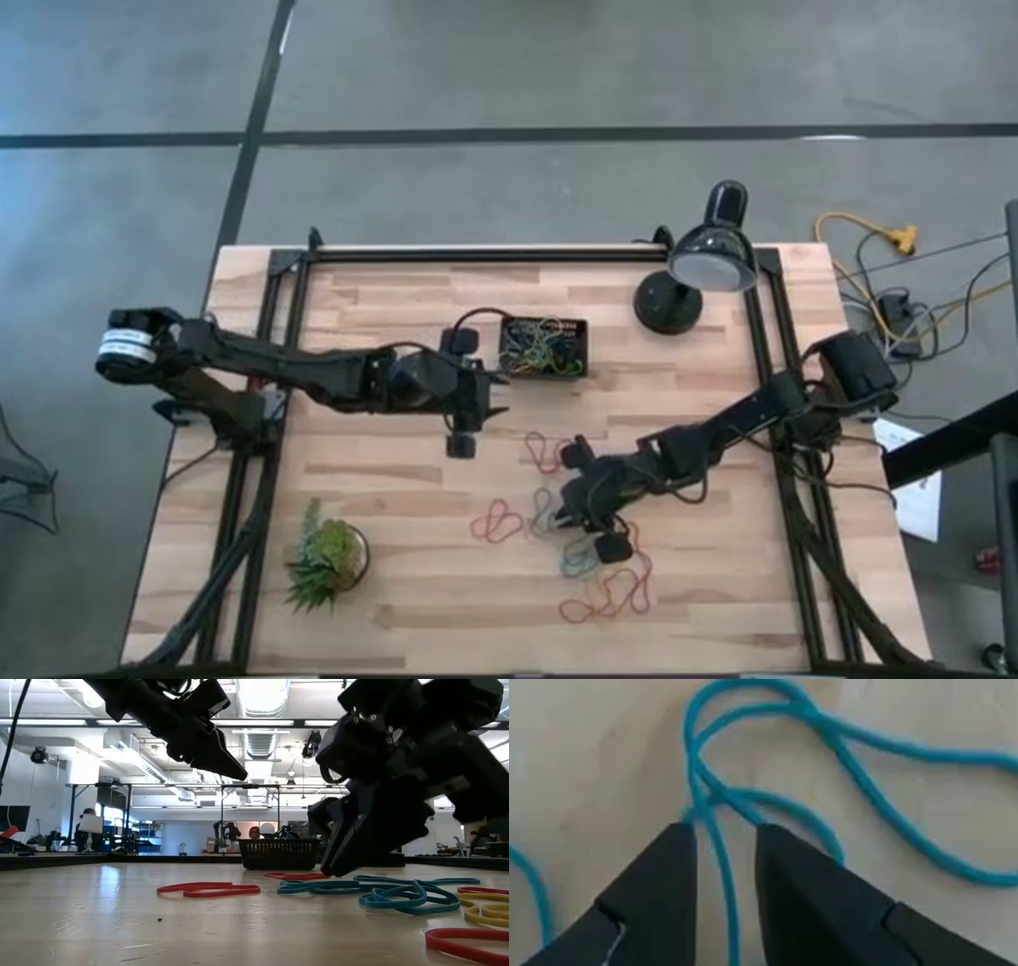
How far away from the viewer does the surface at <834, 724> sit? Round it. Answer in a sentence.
The camera is separated from the surface at <834, 724> by 13 cm.
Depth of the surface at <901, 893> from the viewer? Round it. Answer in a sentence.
The photo places the surface at <901, 893> at a depth of 13 cm.
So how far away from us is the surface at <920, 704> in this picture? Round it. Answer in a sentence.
The surface at <920, 704> lies at roughly 14 cm from the camera.
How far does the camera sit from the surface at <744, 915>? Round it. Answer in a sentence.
Along the camera's viewing axis, the surface at <744, 915> is 12 cm out.
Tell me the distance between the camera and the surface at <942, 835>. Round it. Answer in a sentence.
From where the picture was taken, the surface at <942, 835> is about 13 cm away.
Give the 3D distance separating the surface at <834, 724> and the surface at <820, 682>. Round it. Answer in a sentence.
The distance of the surface at <834, 724> from the surface at <820, 682> is about 1 cm.
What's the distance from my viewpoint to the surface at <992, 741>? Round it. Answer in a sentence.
Measured from the camera, the surface at <992, 741> is 14 cm away.
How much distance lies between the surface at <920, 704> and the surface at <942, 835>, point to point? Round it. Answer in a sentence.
Taking depth into account, the surface at <920, 704> and the surface at <942, 835> are 3 cm apart.
